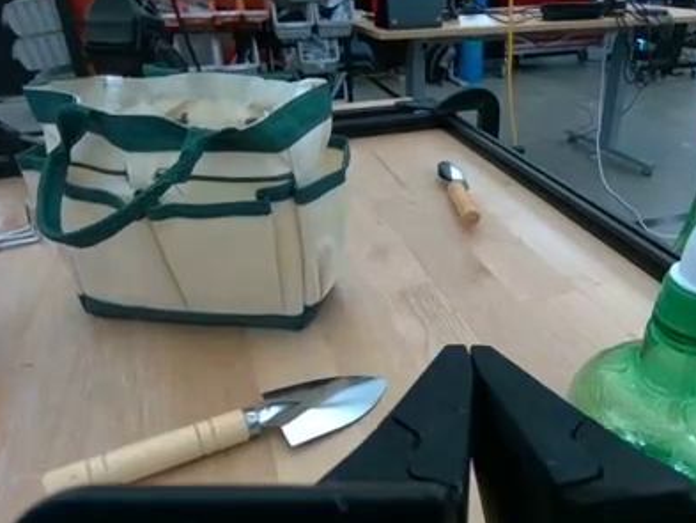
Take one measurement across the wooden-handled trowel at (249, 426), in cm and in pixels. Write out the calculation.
Actual size ≈ 17.0 cm
Endpoints: (42, 481), (383, 392)
Apparent size = √((383 - 42)² + (481 - 392)²) = 352 px
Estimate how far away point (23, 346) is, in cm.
37.1
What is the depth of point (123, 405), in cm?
32.3
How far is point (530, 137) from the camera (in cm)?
357.7
